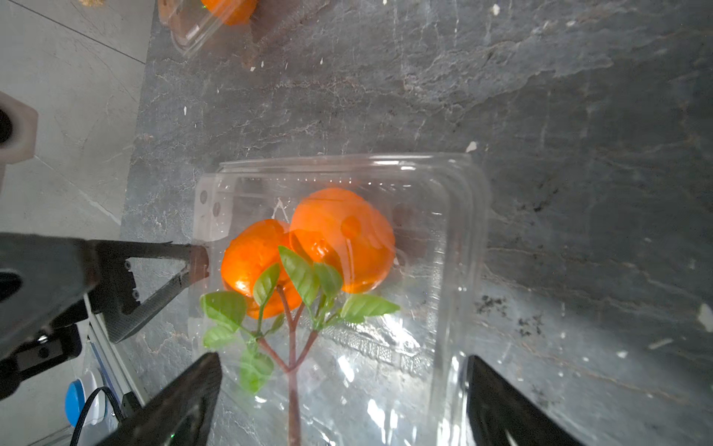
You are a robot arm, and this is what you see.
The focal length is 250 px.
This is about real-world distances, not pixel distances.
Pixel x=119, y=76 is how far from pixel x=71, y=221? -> 0.241 m
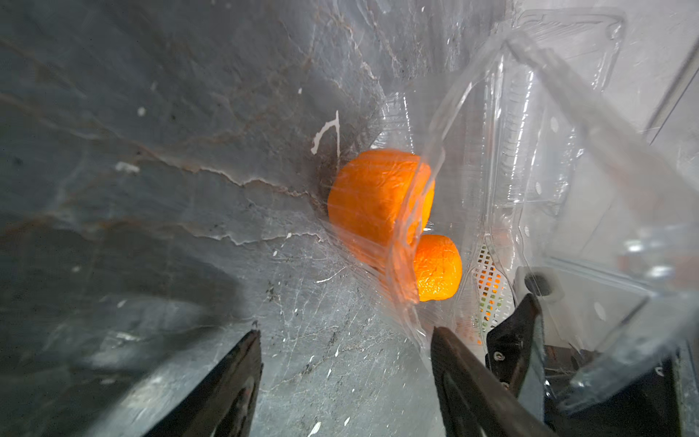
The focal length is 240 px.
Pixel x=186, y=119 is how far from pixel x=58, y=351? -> 0.065 m
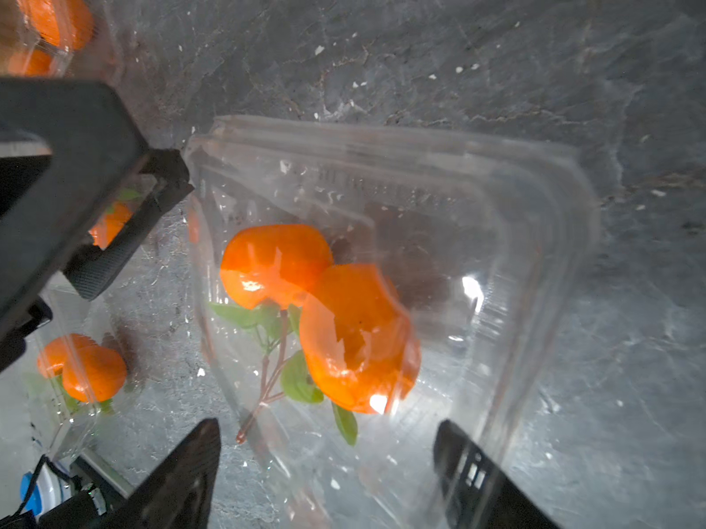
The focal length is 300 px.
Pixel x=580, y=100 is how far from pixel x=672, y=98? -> 0.030 m
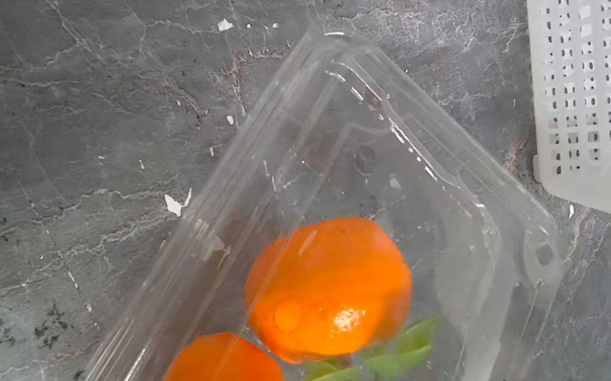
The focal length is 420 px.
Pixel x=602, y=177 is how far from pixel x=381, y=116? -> 0.150 m
